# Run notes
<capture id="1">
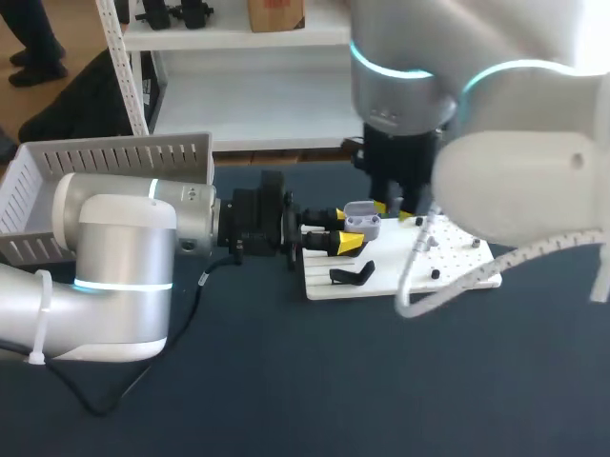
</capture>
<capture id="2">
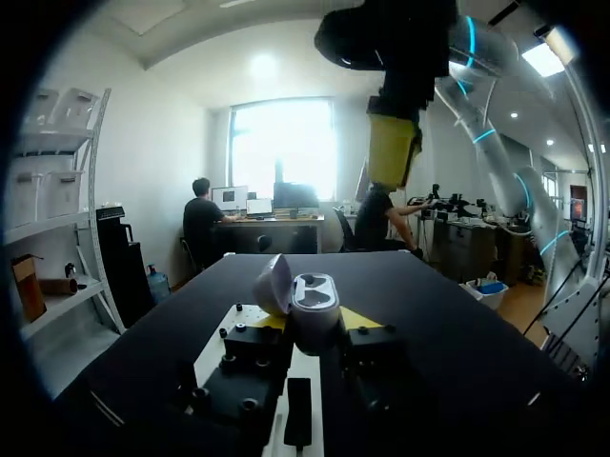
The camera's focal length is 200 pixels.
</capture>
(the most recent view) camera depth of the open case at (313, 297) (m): 0.1
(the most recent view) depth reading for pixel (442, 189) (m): 2.6
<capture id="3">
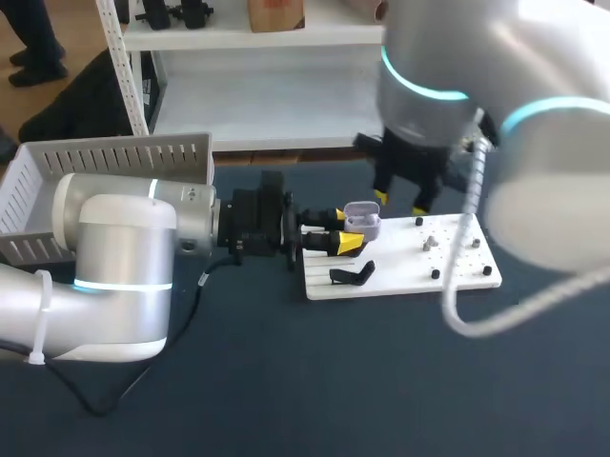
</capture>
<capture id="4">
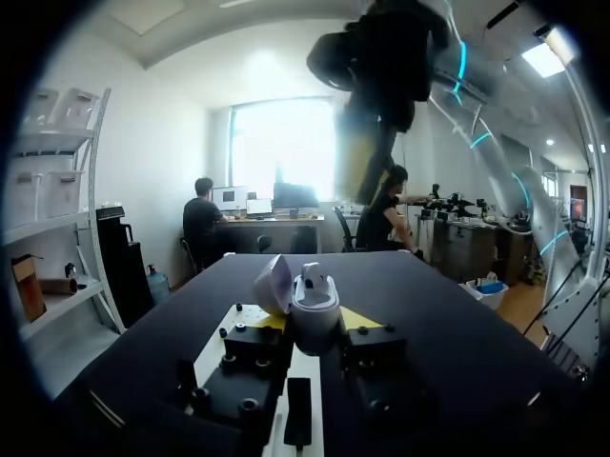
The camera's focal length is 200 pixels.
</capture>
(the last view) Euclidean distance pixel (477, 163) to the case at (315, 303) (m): 3.9
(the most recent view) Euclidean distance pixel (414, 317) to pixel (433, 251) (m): 2.2
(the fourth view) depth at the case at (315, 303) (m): 0.1
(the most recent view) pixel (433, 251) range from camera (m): 2.1
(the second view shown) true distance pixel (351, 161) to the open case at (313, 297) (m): 2.9
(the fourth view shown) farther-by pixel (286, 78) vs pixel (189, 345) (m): 1.8
